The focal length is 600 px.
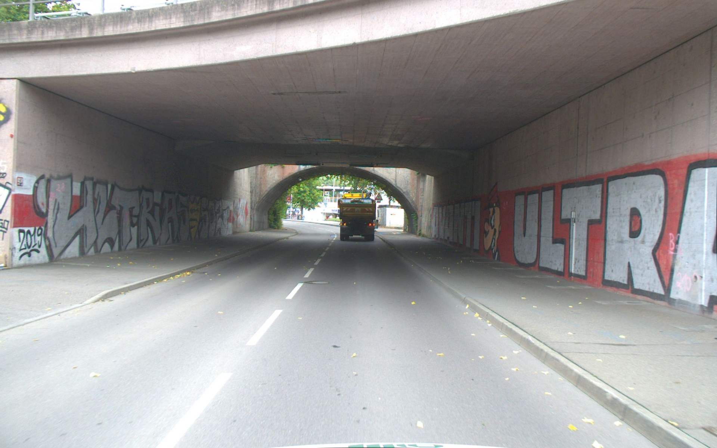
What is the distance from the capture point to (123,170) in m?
21.5

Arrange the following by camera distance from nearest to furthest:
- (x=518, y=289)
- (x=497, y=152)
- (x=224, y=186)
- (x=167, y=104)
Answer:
1. (x=518, y=289)
2. (x=167, y=104)
3. (x=497, y=152)
4. (x=224, y=186)

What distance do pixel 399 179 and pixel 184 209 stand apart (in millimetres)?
25014

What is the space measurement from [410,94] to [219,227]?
24546 mm

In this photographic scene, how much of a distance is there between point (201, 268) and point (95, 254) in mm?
3729

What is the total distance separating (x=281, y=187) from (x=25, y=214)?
3894 centimetres

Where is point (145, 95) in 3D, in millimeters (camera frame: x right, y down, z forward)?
(-5965, -3240, 16391)

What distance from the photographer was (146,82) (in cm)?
1458

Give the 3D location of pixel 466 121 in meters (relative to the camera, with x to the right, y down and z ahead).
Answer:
(3.33, -3.09, 19.70)

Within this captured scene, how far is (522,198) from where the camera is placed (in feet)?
67.6

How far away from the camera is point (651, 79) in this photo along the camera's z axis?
39.0 feet

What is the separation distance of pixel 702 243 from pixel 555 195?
7290 millimetres

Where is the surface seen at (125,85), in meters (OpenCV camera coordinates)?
(-5.98, -3.22, 15.09)

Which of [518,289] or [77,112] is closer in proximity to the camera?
[518,289]

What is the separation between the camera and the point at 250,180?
5002 centimetres

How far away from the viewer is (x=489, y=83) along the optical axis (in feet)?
45.9

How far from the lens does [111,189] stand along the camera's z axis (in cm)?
2060

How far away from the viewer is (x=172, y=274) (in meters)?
16.1

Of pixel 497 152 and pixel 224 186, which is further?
pixel 224 186

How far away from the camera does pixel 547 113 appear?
59.0ft

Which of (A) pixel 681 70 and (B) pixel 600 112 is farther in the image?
(B) pixel 600 112

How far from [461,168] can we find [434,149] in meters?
3.95

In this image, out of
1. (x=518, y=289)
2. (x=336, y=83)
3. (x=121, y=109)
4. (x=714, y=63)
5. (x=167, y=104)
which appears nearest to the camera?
(x=714, y=63)
